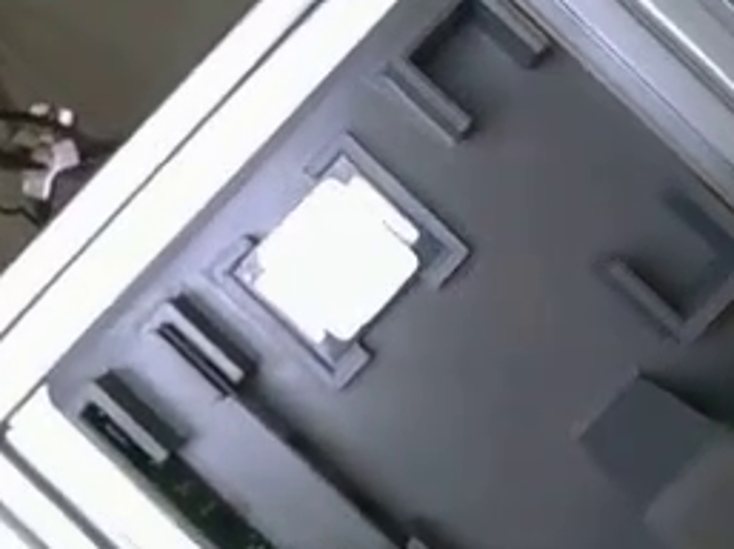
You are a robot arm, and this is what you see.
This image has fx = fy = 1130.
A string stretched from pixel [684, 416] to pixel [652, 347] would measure 8.1cm.
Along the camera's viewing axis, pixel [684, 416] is 29.7cm out.
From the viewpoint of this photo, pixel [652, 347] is 37.6cm away.
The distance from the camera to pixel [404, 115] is 38.0cm.
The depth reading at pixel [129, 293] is 39.1cm.
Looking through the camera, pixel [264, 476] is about 38.4cm away.
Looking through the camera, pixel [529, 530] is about 37.9cm away.
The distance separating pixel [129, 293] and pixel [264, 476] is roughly 7.8cm.
